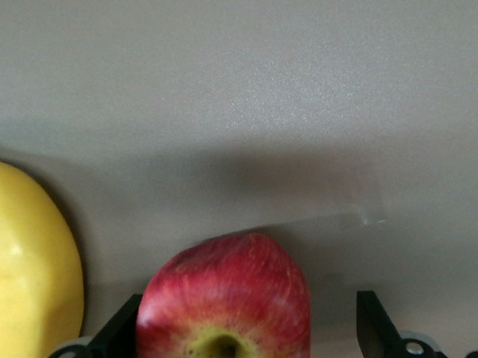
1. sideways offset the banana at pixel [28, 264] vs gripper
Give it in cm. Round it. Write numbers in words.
Ten centimetres to the left
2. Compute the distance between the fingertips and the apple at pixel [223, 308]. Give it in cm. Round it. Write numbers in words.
Five centimetres
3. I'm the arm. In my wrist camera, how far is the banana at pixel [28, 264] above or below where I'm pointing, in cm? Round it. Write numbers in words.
Two centimetres up
